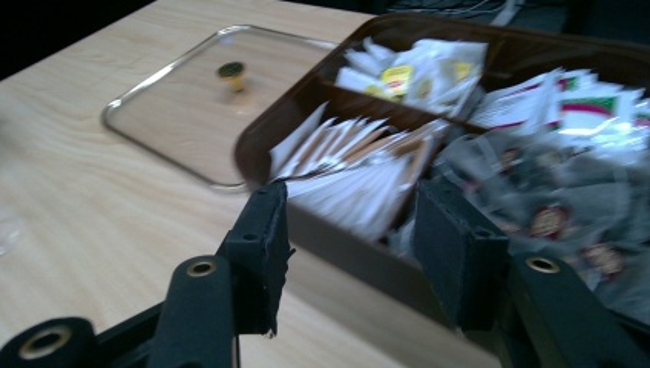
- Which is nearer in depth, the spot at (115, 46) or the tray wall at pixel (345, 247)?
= tray wall at pixel (345, 247)
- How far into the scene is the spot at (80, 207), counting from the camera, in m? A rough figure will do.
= 0.30
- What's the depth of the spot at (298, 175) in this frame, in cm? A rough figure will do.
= 25
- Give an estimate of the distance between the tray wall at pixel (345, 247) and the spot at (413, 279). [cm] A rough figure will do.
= 4
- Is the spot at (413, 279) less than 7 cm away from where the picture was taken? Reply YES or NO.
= NO
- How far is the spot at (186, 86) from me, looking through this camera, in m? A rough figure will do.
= 0.42
